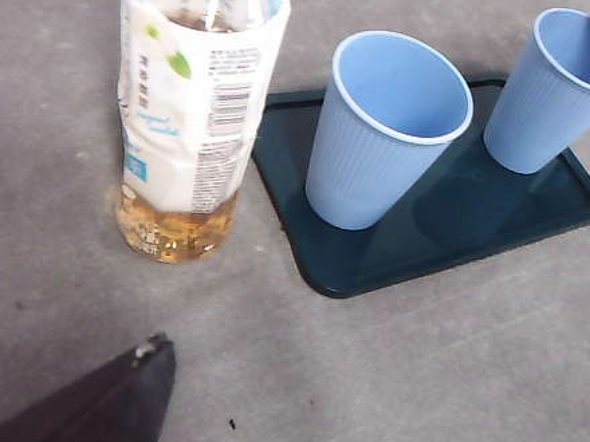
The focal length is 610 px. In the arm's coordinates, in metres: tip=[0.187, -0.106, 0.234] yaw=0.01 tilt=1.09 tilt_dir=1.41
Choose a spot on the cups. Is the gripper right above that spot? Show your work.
Cups: pixel (382, 127)
Going straight down, the gripper lands: below the picture
Offset right in the picture ≈ 0.028 m
Offset up in the picture ≈ 0.172 m
Picture right, in the arm's axes = (cos(yaw), sin(yaw)) = (cos(0.01), sin(0.01)) = (1.000, 0.010)
Picture up, in the arm's axes = (-sin(yaw), cos(yaw)) = (-0.010, 1.000)
Move = offset right × picture right + offset up × picture up = 0.028 × (1.000, 0.010) + 0.172 × (-0.010, 1.000) = (0.026, 0.172) m
New position = tip + move = (0.187, -0.106) + (0.026, 0.172) = (0.213, 0.066) m
Distance to move = √(0.026² + 0.172²) = 0.174 m
Lined up (within 0.02 m)? 0.174 ≥ 0.02, so no
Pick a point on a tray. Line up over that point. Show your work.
Tray: pixel (441, 221)
Going straight down, the gripper lands: below the picture
Offset right in the picture ≈ 0.106 m
Offset up in the picture ≈ 0.214 m
Picture right, in the arm's axes = (cos(yaw), sin(yaw)) = (cos(0.01), sin(0.01)) = (1.000, 0.010)
Picture up, in the arm's axes = (-sin(yaw), cos(yaw)) = (-0.010, 1.000)
Move = offset right × picture right + offset up × picture up = 0.106 × (1.000, 0.010) + 0.214 × (-0.010, 1.000) = (0.104, 0.215) m
New position = tip + move = (0.187, -0.106) + (0.104, 0.215) = (0.291, 0.109) m
Distance to move = √(0.104² + 0.215²) = 0.239 m
Lined up before the move (within 0.02 m)? 0.239 ≥ 0.02, so no
